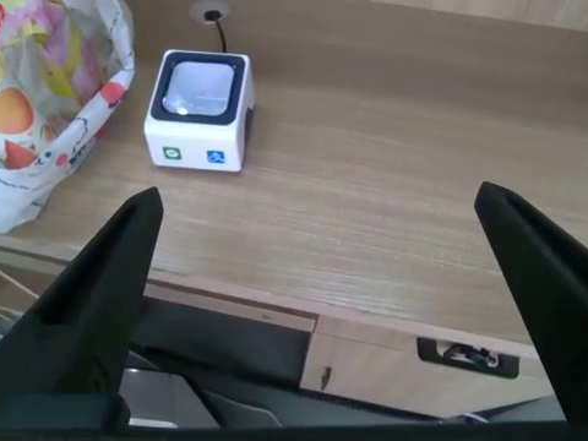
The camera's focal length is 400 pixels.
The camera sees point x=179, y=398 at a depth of 956 millimeters.
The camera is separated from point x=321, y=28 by 565 millimeters.
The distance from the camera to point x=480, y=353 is 407 millimeters.
